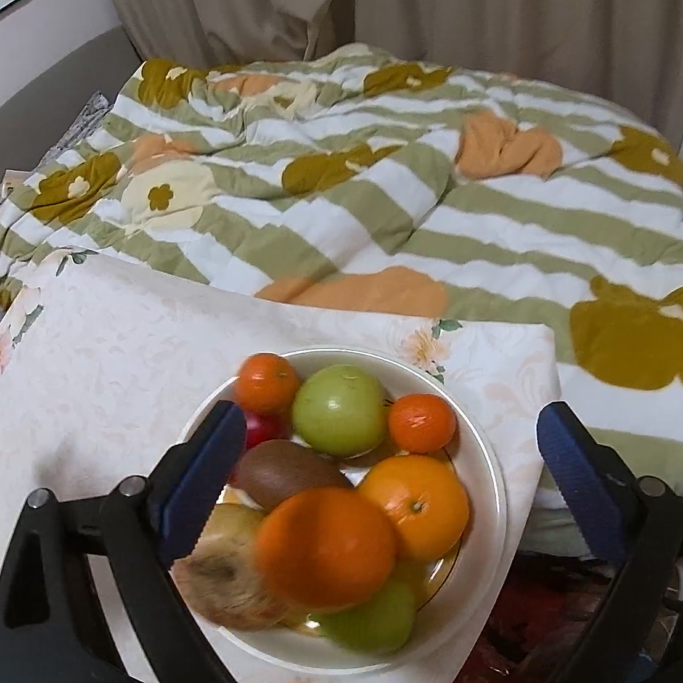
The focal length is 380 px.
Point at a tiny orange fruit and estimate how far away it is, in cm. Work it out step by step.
Pixel: (420, 420)
Edges: (388, 423), (456, 423)
Size in the image = 456 - 388 = 68 px
Physical size ≈ 3.5 cm
Distance from the camera = focal length * physical size / size in the image = 380 * 3.5 / 68 = 19.6 cm
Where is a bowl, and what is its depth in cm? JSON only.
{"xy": [441, 615], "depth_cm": 14.3}
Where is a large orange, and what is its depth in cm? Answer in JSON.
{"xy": [324, 548], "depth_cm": 11.6}
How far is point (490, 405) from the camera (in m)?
0.226
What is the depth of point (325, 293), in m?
0.490
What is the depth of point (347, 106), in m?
0.845
